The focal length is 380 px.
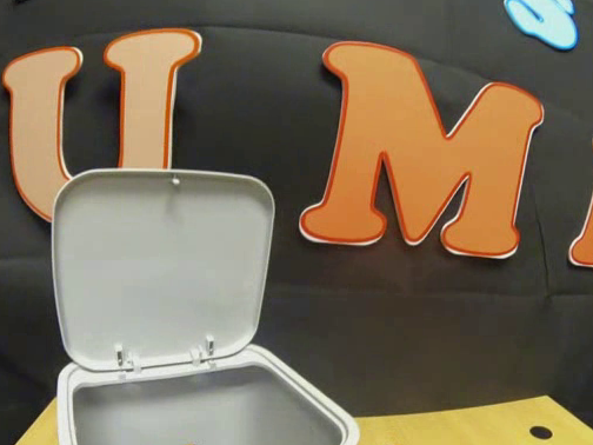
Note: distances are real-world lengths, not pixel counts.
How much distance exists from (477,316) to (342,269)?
0.291 metres

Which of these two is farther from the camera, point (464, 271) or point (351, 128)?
point (464, 271)

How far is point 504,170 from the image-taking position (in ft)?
1.759

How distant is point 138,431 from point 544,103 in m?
0.831

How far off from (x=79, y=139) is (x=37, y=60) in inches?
7.20

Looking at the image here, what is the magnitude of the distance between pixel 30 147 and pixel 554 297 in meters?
0.992

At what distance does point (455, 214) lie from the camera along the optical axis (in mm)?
546

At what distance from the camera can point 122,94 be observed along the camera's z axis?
17.66 inches

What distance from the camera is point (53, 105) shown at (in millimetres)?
450

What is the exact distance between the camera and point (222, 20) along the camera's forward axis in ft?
1.500

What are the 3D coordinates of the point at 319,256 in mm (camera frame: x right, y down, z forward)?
(33, 55, 546)

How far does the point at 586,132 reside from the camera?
1.816 feet

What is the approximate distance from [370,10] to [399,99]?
0.174m

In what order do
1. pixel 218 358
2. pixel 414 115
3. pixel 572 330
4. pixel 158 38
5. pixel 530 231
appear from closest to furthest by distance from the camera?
pixel 218 358
pixel 158 38
pixel 414 115
pixel 530 231
pixel 572 330

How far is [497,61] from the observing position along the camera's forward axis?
1.683ft

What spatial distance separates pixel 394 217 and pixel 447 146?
0.146 m

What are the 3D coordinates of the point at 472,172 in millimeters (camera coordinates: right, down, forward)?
(266, -96, 531)

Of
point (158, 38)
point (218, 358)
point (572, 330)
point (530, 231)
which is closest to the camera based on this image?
point (218, 358)

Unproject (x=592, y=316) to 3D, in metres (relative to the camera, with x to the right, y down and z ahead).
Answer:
(0.699, 0.209, 0.661)

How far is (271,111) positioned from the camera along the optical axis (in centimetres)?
48.7

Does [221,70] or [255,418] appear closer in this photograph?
[255,418]

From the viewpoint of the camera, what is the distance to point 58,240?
274 mm

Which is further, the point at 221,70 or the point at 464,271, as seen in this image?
the point at 464,271
